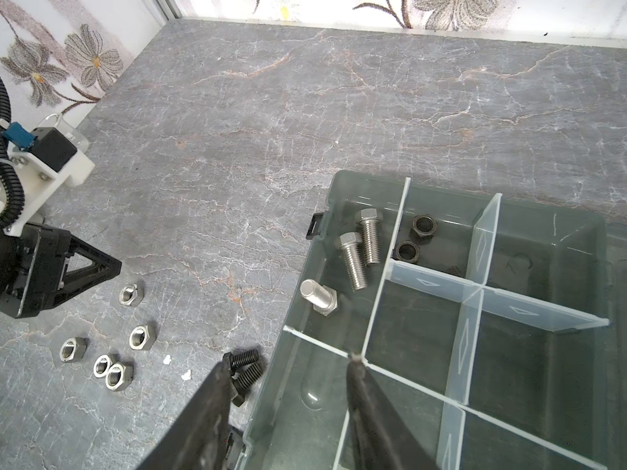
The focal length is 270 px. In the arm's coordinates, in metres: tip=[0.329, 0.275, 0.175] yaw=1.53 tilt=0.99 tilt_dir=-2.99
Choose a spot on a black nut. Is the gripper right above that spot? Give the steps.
Black nut: at (406, 252)
Spot straight below the gripper: (336, 381)
Gap right in the picture ≈ 0.076 m
Gap up in the picture ≈ 0.102 m
Picture right, in the arm's axes = (cos(yaw), sin(yaw)) = (cos(1.53), sin(1.53)) = (0.041, 0.999)
Picture up, in the arm's axes = (-sin(yaw), cos(yaw)) = (-0.999, 0.041)
Move = gap right × picture right + gap up × picture up = 0.076 × (0.041, 0.999) + 0.102 × (-0.999, 0.041) = (-0.099, 0.080) m
New position = tip + move = (0.329, 0.275) + (-0.099, 0.080) = (0.230, 0.355) m
Length of the move = √((-0.099)² + 0.080²) = 0.127 m
Lined up (within 0.02 m)? 0.127 ≥ 0.02, so no
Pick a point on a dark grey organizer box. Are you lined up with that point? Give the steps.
Dark grey organizer box: at (492, 358)
Spot straight below the gripper: (336, 381)
Gap right in the picture ≈ 0.121 m
Gap up in the picture ≈ 0.016 m
Picture right, in the arm's axes = (cos(yaw), sin(yaw)) = (cos(1.53), sin(1.53)) = (0.041, 0.999)
Picture up, in the arm's axes = (-sin(yaw), cos(yaw)) = (-0.999, 0.041)
Move = gap right × picture right + gap up × picture up = 0.121 × (0.041, 0.999) + 0.016 × (-0.999, 0.041) = (-0.011, 0.122) m
New position = tip + move = (0.329, 0.275) + (-0.011, 0.122) = (0.318, 0.397) m
Length of the move = √((-0.011)² + 0.122²) = 0.122 m
Lined up (within 0.02 m)? 0.122 ≥ 0.02, so no
